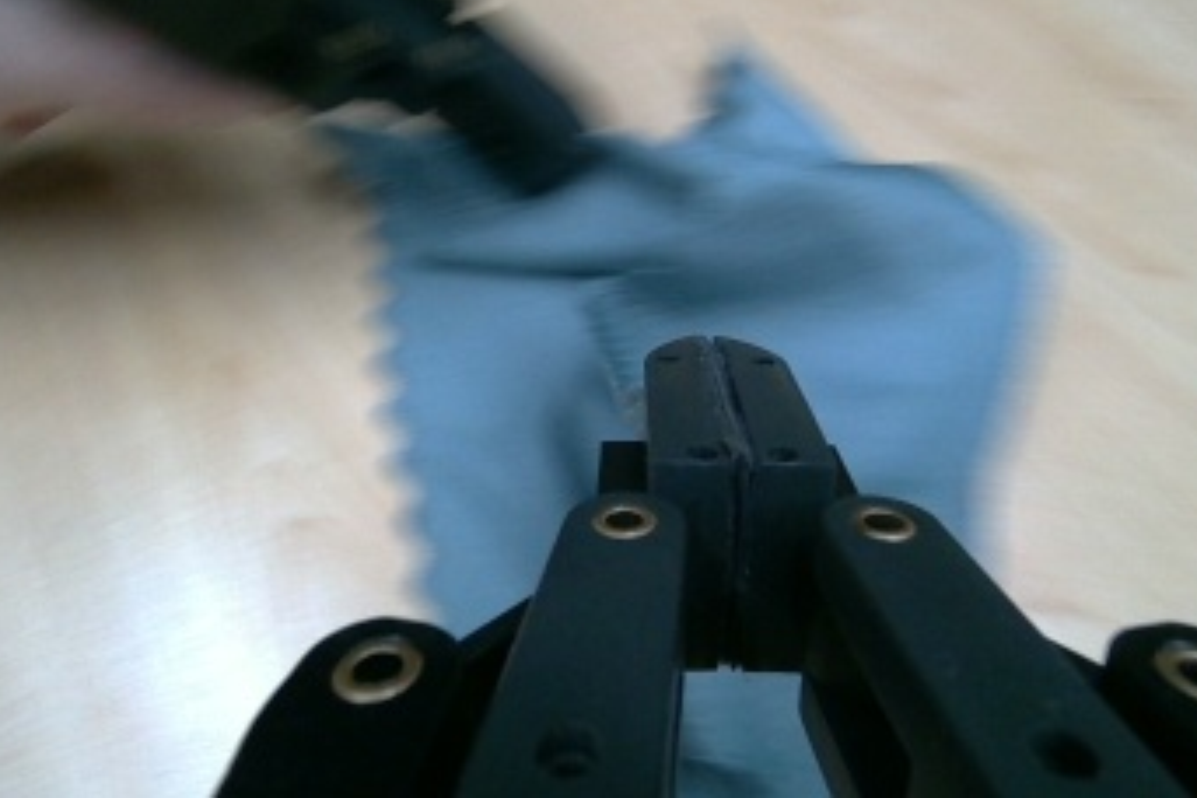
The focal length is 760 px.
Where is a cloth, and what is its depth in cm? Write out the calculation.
Location: (726, 232)
Edge pixels: (401, 386), (1031, 270)
Apparent size = sqrt((1031 - 401)^2 + (386 - 270)^2) = 641 px
Actual size: about 16.7 cm
Distance = focal length * actual size / apparent size = 760 * 16.7 / 641 = 19.8 cm
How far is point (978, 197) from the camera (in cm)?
21.9
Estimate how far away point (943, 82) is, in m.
0.248
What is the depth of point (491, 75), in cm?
16.7
